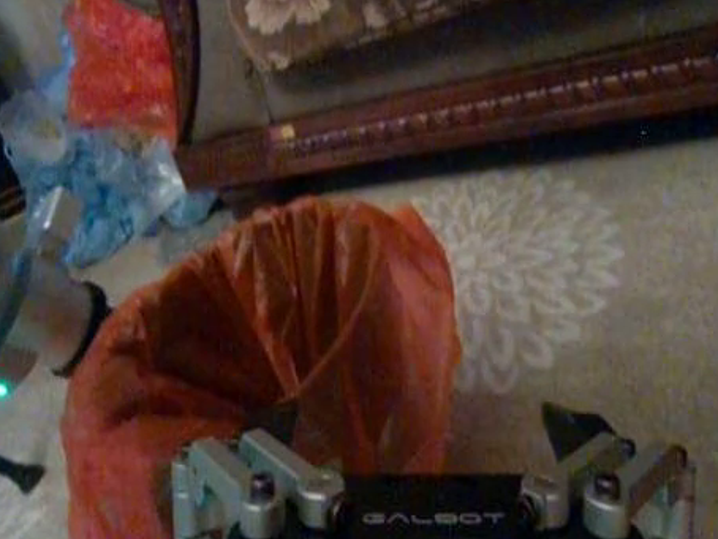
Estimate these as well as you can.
deeper object, pixel x=372, y=182 vs pixel x=688, y=163 = pixel x=372, y=182
deeper object, pixel x=532, y=169 vs pixel x=502, y=432 = pixel x=532, y=169
deeper object, pixel x=461, y=124 vs pixel x=193, y=339 = pixel x=461, y=124
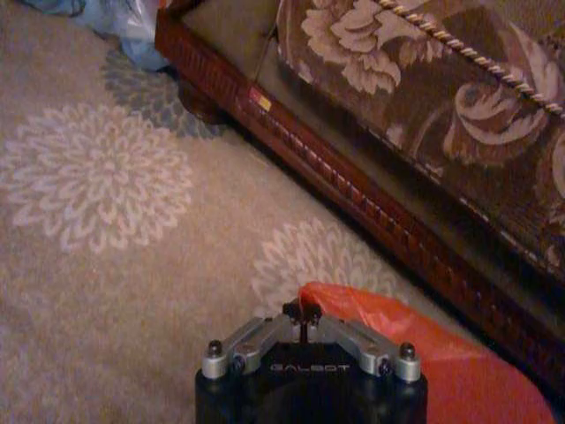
deeper object, pixel x=80, y=68 vs pixel x=66, y=378 = pixel x=80, y=68
deeper object, pixel x=374, y=120 vs pixel x=338, y=136 = pixel x=338, y=136
deeper object, pixel x=28, y=393 vs pixel x=39, y=76 = pixel x=39, y=76
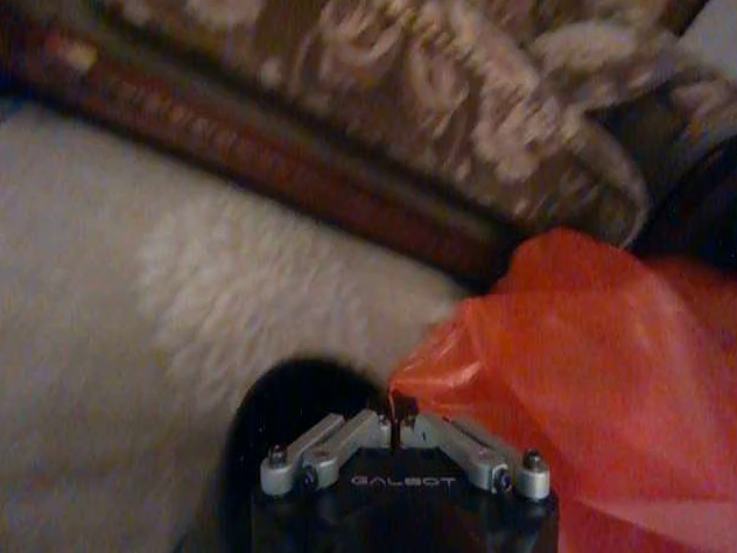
deeper object, pixel x=201, y=356 vs pixel x=349, y=274 = pixel x=349, y=274
deeper object, pixel x=184, y=445 vs pixel x=342, y=239 = pixel x=342, y=239
deeper object, pixel x=618, y=173 vs pixel x=144, y=20 = pixel x=618, y=173
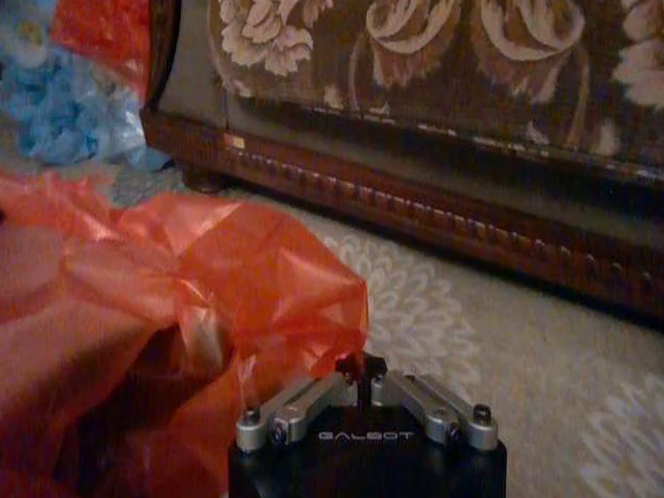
deeper object, pixel x=581, y=424 vs pixel x=650, y=168 = pixel x=581, y=424
deeper object, pixel x=493, y=380 vs pixel x=236, y=145 = pixel x=236, y=145
deeper object, pixel x=591, y=335 vs pixel x=208, y=129 = pixel x=208, y=129
